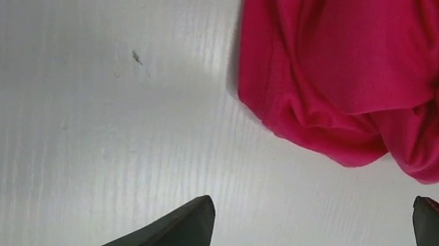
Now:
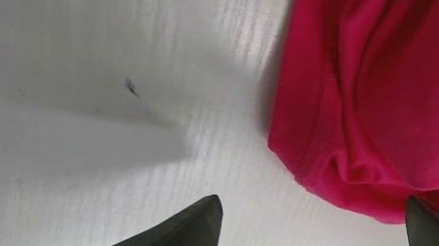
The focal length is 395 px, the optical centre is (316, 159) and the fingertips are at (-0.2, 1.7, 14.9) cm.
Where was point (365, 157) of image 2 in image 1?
[315, 103]
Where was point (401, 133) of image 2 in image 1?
[330, 73]
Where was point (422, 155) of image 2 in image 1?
[347, 86]
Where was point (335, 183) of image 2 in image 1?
[294, 125]
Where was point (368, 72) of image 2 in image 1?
[303, 34]
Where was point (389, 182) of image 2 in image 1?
[339, 126]
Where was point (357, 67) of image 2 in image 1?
[295, 31]
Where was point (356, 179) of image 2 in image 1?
[311, 123]
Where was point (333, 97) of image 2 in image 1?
[282, 55]
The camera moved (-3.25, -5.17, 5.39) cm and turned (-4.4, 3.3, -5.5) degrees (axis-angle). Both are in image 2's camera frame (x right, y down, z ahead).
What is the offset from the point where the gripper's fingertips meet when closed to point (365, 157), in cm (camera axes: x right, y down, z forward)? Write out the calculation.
Same point in image 1: (315, 103)
Lens distortion: small
With the camera's turn undone = (315, 103) rotated by (4.4, -3.3, 5.5) degrees = (299, 71)
Disparity in y = 71 − 157 = -86 px
Pixels from centre = 71 − 159 = -88 px
Depth = (focal length × move down − pixels from centre × move ahead) ÷ disparity = (395 × (-5.17) − (-88) × 5.39) ÷ (-86) = (-2042.15 − (-474.32)) ÷ (-86) = -1567.83 ÷ (-86) = 18.2 cm
Right of the camera = (x − centre x) × depth ÷ focal length = (365 − 316) × 18.2 ÷ 395 = 2.3 cm
Down from the camera = (y − centre y) × depth ÷ focal length = (157 − 159) × 18.2 ÷ 395 = -0.1 cm
From the fingertips = (right, down, depth) − fingertips = (2.3, -0.1, 18.2) − (-0.2, 1.7, 14.9) = (2.5, -1.8, 3.3) cm
Would closing now pinch that exact spot? no
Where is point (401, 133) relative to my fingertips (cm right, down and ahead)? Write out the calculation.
Same point in image 1: (330, 73)
Lens distortion: small
With the camera's turn undone = (330, 73) rotated by (4.4, -3.3, 5.5) degrees = (317, 41)
Disparity in y = 41 − 133 = -92 px
Pixels from centre = 41 − 159 = -118 px
Depth = (focal length × move down − pixels from centre × move ahead) ÷ disparity = (395 × (-5.17) − (-118) × 5.39) ÷ (-92) = (-2042.15 − (-636.02)) ÷ (-92) = -1406.13 ÷ (-92) = 15.3 cm
Right of the camera = (x − centre x) × depth ÷ focal length = (401 − 316) × 15.3 ÷ 395 = 3.3 cm
Down from the camera = (y − centre y) × depth ÷ focal length = (133 − 159) × 15.3 ÷ 395 = -1.0 cm
From the fingertips = (right, down, depth) − fingertips = (3.3, -1.0, 15.3) − (-0.2, 1.7, 14.9) = (3.5, -2.7, 0.4) cm
Would closing now pinch that exact spot? no
